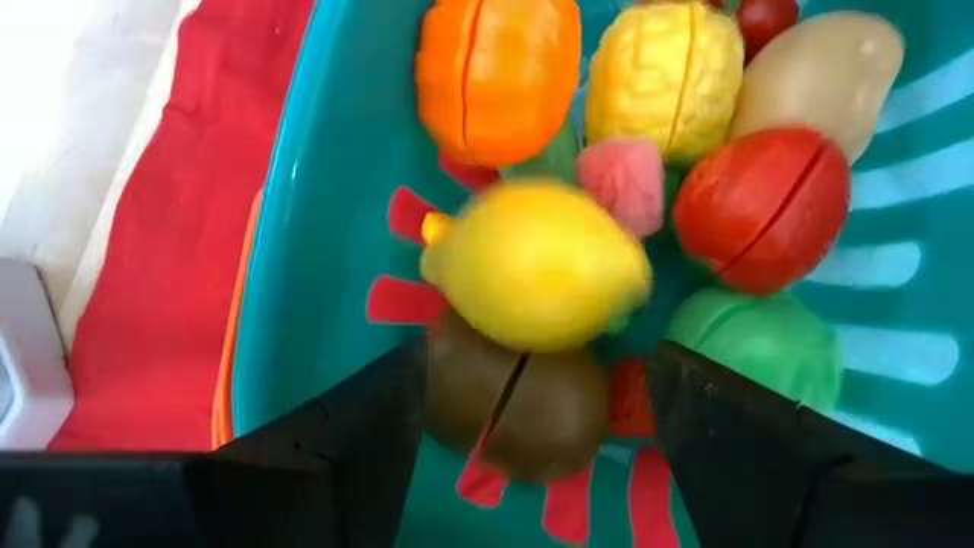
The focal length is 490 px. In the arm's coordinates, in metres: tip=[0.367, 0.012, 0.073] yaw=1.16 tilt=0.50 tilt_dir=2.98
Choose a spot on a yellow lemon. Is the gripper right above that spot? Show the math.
Yellow lemon: pixel (531, 267)
Going straight down, the gripper lands at: (542, 362)
Gap right in the picture ≈ -0.001 m
Gap up in the picture ≈ 0.023 m
Picture right, in the arm's axes = (cos(yaw), sin(yaw)) = (cos(1.16), sin(1.16)) = (0.399, 0.917)
Picture up, in the arm's axes = (-sin(yaw), cos(yaw)) = (-0.917, 0.399)
Move = gap right * picture right + gap up * picture up = -0.001 * (0.399, 0.917) + 0.023 * (-0.917, 0.399) = (-0.021, 0.008) m
New position = tip + move = (0.367, 0.012) + (-0.021, 0.008) = (0.346, 0.020) m
Distance to move = sqrt((-0.021)^2 + 0.008^2) = 0.022 m
Lined up (within 0.02 m)? 0.022 >= 0.02, so no
